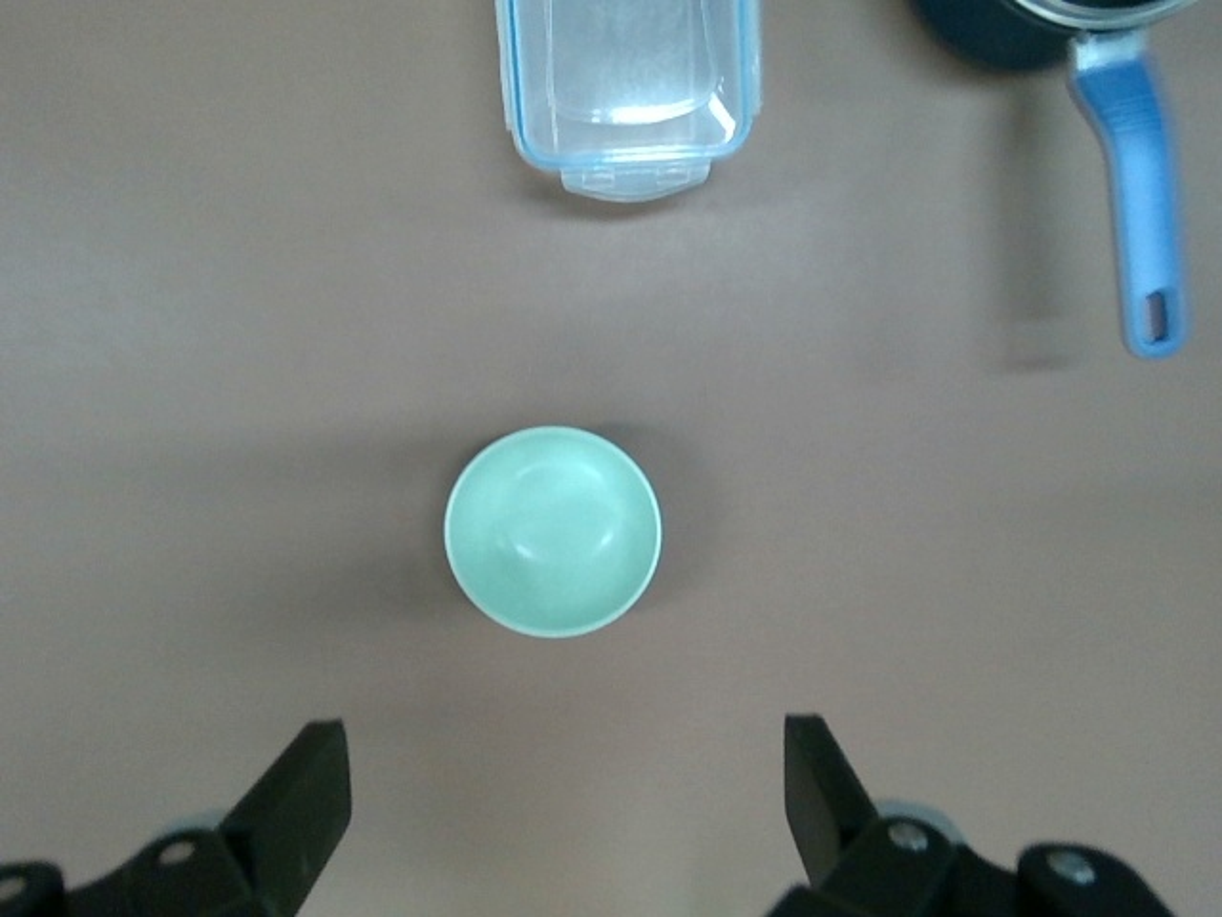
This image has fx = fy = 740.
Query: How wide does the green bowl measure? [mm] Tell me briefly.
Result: Close to 140 millimeters.
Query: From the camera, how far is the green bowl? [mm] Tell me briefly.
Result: Somewhere near 494 millimeters.
